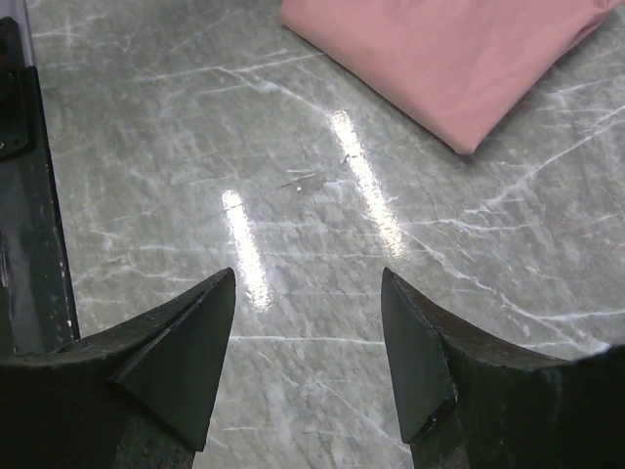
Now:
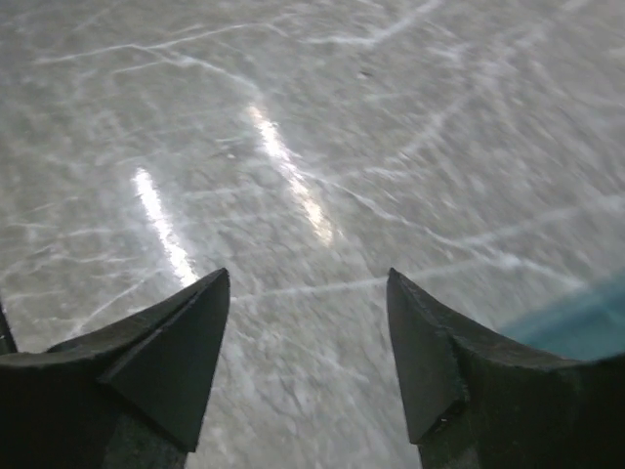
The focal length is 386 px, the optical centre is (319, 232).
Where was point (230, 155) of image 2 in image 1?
[299, 188]
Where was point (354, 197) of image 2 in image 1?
[423, 249]
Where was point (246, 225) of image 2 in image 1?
[305, 262]
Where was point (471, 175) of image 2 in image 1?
[564, 240]
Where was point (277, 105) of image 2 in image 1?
[353, 139]
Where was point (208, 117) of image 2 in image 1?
[281, 146]
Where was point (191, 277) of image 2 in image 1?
[245, 309]
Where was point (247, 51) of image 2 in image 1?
[329, 79]
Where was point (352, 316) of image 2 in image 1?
hidden
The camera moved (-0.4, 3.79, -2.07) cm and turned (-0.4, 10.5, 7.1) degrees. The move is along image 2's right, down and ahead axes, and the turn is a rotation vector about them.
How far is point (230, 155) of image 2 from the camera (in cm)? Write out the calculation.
In image 1: (299, 188)
Lens distortion: small
Corrected for the turn = (299, 188) rotated by (0.4, -10.5, -7.1) degrees = (221, 191)
Disparity in y = 191 − 155 = 36 px
Pixels from centre = 191 − 232 = -41 px
Depth = (focal length × move down − pixels from centre × move ahead) / disparity = (386 × 3.79 − (-41) × (-2.07)) / 36 = (1462.94 − 84.87) / 36 = 1378.07 / 36 = 38.3 cm
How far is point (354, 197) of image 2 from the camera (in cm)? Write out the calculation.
In image 1: (423, 249)
Lens distortion: small
Corrected for the turn = (423, 249) rotated by (0.4, -10.5, -7.1) degrees = (351, 238)
Disparity in y = 238 − 197 = 41 px
Pixels from centre = 238 − 232 = 6 px
Depth = (focal length × move down − pixels from centre × move ahead) / disparity = (386 × 3.79 − 6 × (-2.07)) / 41 = (1462.94 − (-12.42)) / 41 = 1475.36 / 41 = 36.0 cm
